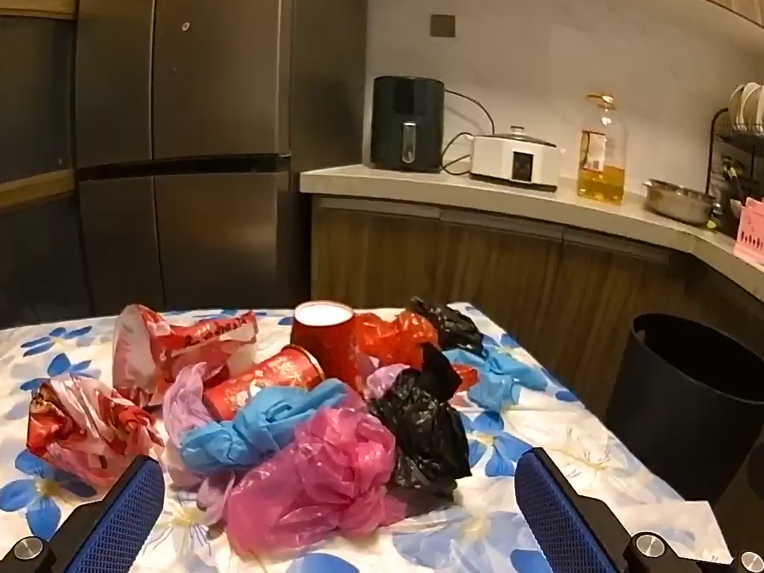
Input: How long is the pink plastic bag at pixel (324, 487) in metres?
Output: Around 0.103 meters.
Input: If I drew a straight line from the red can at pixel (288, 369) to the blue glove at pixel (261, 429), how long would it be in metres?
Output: Around 0.069 meters.
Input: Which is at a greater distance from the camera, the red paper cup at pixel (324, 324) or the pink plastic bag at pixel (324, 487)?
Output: The red paper cup.
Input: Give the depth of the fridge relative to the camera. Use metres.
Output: Around 0.777 meters.
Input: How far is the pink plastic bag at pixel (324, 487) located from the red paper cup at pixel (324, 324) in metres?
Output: Around 0.146 meters.
